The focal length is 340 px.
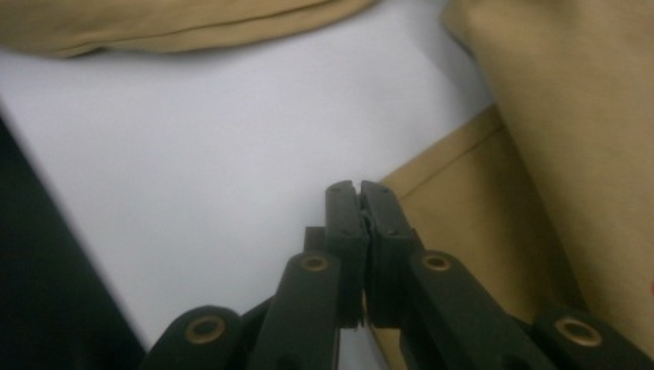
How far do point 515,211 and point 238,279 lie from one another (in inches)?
3.75

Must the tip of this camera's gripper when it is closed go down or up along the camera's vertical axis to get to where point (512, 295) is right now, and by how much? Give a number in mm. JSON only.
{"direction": "down", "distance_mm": 24}

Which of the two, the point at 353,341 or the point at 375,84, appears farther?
the point at 375,84

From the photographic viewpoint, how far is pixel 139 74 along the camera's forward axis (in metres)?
0.136

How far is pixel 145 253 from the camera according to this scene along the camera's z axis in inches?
4.78

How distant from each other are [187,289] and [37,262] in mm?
56

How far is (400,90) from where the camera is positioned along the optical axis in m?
0.134

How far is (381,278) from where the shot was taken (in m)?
0.077

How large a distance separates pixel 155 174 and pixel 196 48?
0.053 metres

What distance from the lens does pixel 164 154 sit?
0.425 ft

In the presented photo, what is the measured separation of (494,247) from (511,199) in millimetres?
17

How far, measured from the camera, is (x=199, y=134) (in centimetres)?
13.1

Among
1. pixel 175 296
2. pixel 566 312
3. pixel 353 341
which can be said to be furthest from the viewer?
pixel 175 296

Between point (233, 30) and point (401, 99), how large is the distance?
7.4 centimetres

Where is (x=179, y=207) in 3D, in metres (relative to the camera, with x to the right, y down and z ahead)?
(-0.055, 0.008, 0.125)

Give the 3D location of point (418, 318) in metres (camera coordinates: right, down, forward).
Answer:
(0.019, 0.027, 0.067)

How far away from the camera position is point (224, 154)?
0.129m

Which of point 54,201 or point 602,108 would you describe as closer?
point 602,108

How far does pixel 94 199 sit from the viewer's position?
126 millimetres

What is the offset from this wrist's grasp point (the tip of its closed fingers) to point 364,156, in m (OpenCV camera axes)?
(0.006, -0.020, 0.016)

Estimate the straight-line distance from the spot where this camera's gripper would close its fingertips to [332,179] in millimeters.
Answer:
19

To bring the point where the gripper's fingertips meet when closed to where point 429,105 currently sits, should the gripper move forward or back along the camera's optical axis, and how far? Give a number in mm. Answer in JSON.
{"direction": "forward", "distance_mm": 21}

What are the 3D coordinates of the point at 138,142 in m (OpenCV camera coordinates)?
(-0.074, -0.017, 0.131)

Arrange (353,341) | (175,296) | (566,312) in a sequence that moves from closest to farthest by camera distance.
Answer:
(566,312)
(353,341)
(175,296)

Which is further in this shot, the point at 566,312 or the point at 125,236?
the point at 125,236

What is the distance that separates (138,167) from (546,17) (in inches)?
6.11

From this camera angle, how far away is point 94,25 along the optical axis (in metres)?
0.134
